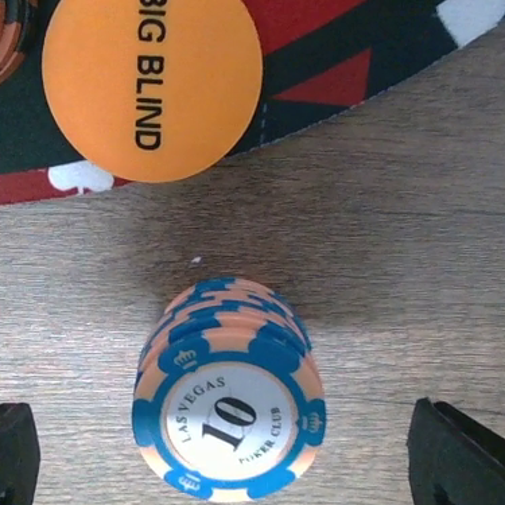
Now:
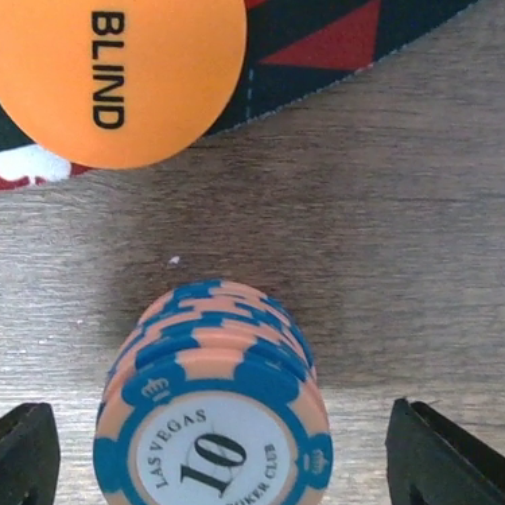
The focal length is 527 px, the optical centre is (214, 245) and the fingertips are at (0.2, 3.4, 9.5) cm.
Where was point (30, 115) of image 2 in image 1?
[83, 137]
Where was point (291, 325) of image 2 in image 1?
[293, 315]
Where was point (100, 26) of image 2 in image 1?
[144, 67]
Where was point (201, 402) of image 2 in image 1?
[221, 371]
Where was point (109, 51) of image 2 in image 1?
[151, 87]
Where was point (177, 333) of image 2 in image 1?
[202, 315]
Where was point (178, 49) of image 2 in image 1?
[206, 86]
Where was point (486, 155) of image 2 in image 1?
[458, 177]
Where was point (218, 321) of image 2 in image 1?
[235, 307]
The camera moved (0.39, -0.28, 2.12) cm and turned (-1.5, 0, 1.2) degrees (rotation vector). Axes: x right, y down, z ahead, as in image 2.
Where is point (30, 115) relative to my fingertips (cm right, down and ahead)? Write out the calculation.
In image 1: (83, 137)
Lens distortion: small
With the camera's turn undone = (83, 137) rotated by (1.5, 0, -1.2) degrees = (80, 125)
Parallax in x = 80 - 30 = 50 px
Pixels from centre = 80 - 214 = -134 px
Depth = (focal length · move right - pixels from centre · move ahead) / parallax = (527 · 0.39 - (-134) · 2.12) / 50 = (205.53 - (-284.08)) / 50 = 489.61 / 50 = 9.8 cm
Right of the camera = (x - centre x) · depth / focal length = (30 - 214) · 9.8 / 527 = -3.4 cm
Down from the camera = (y - centre y) · depth / focal length = (115 - 245) · 9.8 / 527 = -2.4 cm
From the fingertips = (right, down, depth) - fingertips = (-3.4, -2.4, 9.8) - (0.2, 3.4, 9.5) = (-3.6, -5.8, 0.3) cm
Between the fingers? no
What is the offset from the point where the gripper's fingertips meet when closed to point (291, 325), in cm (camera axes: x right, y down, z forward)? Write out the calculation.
In image 1: (293, 315)
Lens distortion: small
With the camera's turn undone = (293, 315) rotated by (1.5, 0, -1.2) degrees = (294, 299)
Parallax in y = 299 - 325 = -26 px
Pixels from centre = 299 - 245 = 54 px
Depth = (focal length · move down - pixels from centre · move ahead) / parallax = (527 · (-0.28) - 54 · 2.12) / (-26) = (-147.56 - 114.48) / (-26) = -262.04 / (-26) = 10.1 cm
Right of the camera = (x - centre x) · depth / focal length = (291 - 214) · 10.1 / 527 = 1.5 cm
Down from the camera = (y - centre y) · depth / focal length = (325 - 245) · 10.1 / 527 = 1.5 cm
From the fingertips = (right, down, depth) - fingertips = (1.5, 1.5, 10.1) - (0.2, 3.4, 9.5) = (1.3, -1.9, 0.6) cm
Between the fingers? maybe
